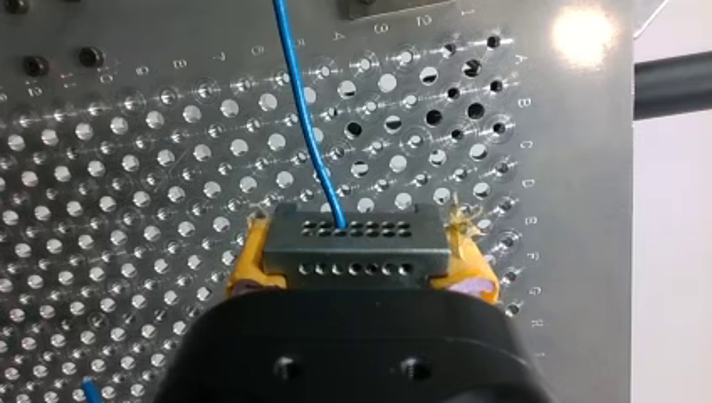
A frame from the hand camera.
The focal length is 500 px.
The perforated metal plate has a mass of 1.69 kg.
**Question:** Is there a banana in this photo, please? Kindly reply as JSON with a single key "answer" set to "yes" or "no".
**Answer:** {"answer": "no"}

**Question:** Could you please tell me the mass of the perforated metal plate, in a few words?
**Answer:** 1.69 kg

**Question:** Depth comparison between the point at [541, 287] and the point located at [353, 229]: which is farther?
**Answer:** the point at [541, 287]

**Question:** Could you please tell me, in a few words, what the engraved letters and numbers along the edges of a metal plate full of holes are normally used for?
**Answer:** Identifying hole positions

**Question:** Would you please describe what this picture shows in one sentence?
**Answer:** A black gripper with a grey metal piece with rows of holes and yellow-orange material on either side is seen in front of a metal plate full of holes, with a blue cable running up from the grey piece.

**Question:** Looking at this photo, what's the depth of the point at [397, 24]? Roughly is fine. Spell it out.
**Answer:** twenty-five centimetres

